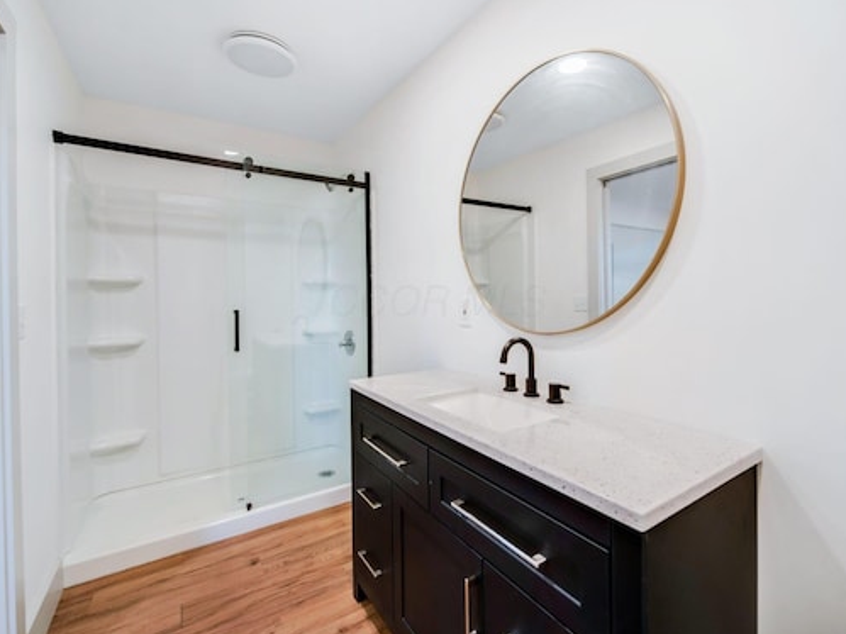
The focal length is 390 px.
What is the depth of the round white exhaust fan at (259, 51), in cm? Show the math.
Opposite edges: (222, 44), (295, 64)
Actual size ≈ 37.9 cm
Apparent size = sqrt((295 - 222)^2 + (64 - 44)^2) = 76 px
Depth = focal length * actual size / apparent size = 390 * 37.9 / 76 = 194.5 cm
